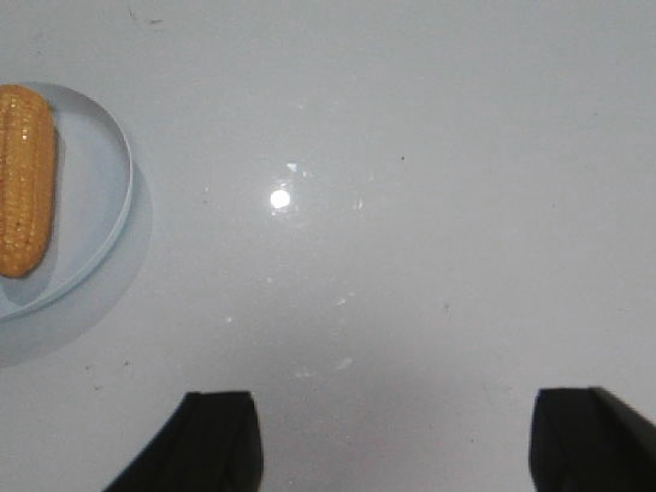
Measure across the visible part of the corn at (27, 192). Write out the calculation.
True span ≈ 12.8 cm
Edges: (27, 88), (27, 273)
Apparent span = 273 - 88 = 185 px
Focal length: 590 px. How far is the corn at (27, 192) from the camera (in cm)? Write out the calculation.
Depth = focal length · true span / apparent span = 590 · 12.8 / 185 = 40.8 cm
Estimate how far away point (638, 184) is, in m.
0.41
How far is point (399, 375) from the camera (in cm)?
35.8
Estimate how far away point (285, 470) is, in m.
0.34
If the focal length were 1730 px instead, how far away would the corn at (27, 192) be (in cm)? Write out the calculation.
Depth = focal length · true span / apparent span = 1730 · 12.8 / 185 = 119.7 cm
